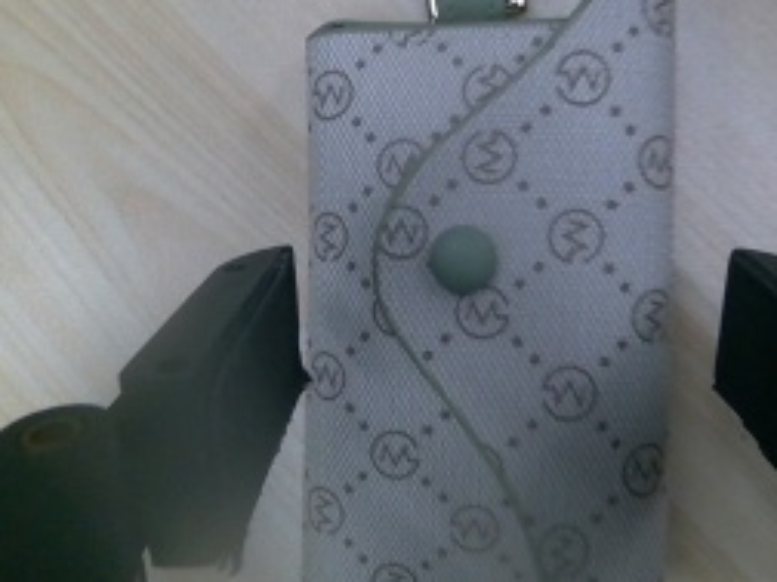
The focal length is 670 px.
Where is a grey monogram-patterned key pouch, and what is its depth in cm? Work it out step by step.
Position in the image: (491, 124)
Edges: (313, 293), (667, 298)
Span in pixels = sqrt((667 - 313)^2 + (298 - 293)^2) = 354 px
Actual span ≈ 5.9 cm
Depth = focal length * actual span / span in pixels = 670 * 5.9 / 354 = 11.2 cm
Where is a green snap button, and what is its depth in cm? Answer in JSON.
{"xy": [460, 263], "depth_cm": 10.3}
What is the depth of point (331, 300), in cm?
11.6
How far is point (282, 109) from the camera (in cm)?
13.8
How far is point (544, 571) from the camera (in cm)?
10.8
